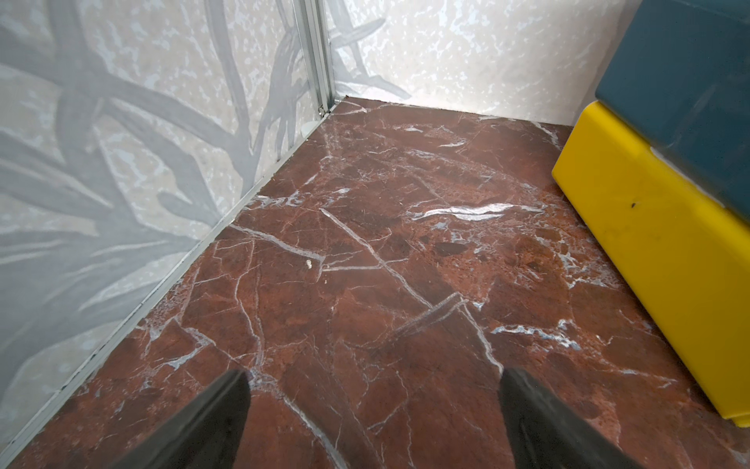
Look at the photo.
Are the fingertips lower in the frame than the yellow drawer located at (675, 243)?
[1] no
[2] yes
2
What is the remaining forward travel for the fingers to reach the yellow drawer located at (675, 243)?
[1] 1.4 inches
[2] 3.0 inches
2
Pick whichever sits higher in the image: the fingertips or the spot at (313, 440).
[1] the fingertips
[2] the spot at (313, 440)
1
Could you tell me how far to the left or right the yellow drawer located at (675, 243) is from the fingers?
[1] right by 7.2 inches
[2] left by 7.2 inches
1
